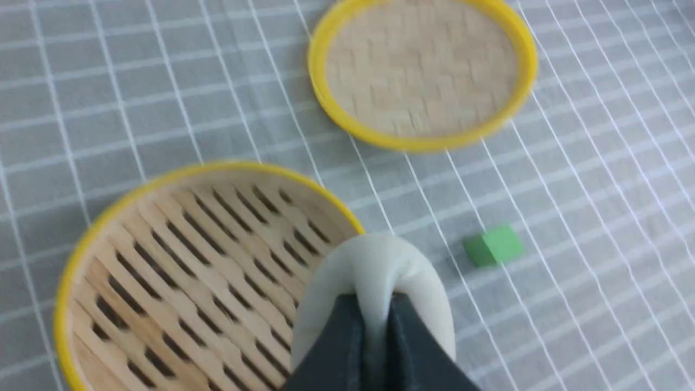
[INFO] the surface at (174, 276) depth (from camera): 367 mm
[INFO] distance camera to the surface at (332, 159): 478 mm
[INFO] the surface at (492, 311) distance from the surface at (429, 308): 376 mm
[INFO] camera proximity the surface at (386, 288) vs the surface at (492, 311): The surface at (386, 288)
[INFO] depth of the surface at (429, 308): 129 mm
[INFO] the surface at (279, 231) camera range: 399 mm
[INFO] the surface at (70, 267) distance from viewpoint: 321 mm
